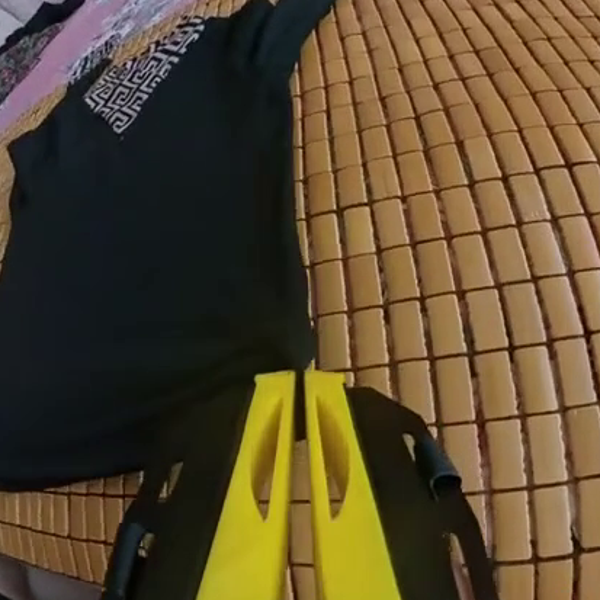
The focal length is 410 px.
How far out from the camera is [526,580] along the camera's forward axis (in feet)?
0.502

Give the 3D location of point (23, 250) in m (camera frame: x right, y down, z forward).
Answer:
(-0.334, -0.072, 0.435)

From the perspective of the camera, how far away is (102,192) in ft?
1.346

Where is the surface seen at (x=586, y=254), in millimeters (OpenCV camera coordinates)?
(166, -33, 206)

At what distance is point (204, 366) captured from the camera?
0.270 m

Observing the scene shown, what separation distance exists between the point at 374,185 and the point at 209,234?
0.131 meters

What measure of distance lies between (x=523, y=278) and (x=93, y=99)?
1.940 feet

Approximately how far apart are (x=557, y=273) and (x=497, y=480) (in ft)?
0.397

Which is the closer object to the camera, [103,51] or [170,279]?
[170,279]

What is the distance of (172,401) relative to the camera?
27.0 cm

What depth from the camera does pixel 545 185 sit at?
23.1 centimetres

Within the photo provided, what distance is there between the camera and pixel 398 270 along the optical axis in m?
0.247

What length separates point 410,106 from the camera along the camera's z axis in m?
0.299

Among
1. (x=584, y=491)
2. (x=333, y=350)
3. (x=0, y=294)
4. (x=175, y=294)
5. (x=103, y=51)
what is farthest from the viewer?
(x=103, y=51)

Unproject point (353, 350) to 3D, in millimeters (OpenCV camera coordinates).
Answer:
(32, 30, 238)

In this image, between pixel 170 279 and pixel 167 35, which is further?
pixel 167 35

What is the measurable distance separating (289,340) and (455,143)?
0.180 meters

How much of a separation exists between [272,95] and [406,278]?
0.226 meters

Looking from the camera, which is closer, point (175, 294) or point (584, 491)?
point (584, 491)

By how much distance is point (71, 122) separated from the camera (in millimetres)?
510

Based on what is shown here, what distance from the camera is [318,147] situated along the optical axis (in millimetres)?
312

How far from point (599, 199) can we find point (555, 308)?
83mm

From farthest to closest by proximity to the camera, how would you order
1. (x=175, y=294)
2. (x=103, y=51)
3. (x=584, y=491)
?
(x=103, y=51) > (x=175, y=294) > (x=584, y=491)
